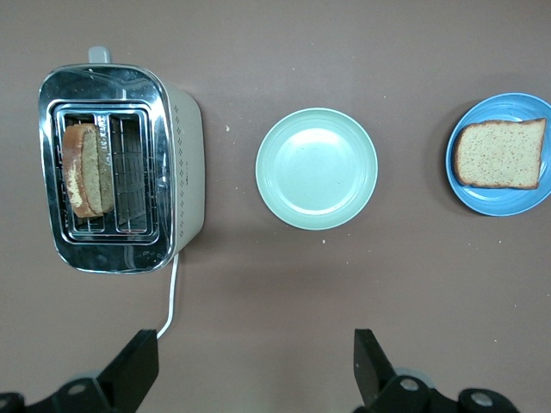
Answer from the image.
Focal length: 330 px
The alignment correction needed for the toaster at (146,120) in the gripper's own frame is 140 millimetres left and 145 millimetres up.
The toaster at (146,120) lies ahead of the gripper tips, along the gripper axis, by 227 millimetres.
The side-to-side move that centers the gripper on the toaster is 140 millimetres left.
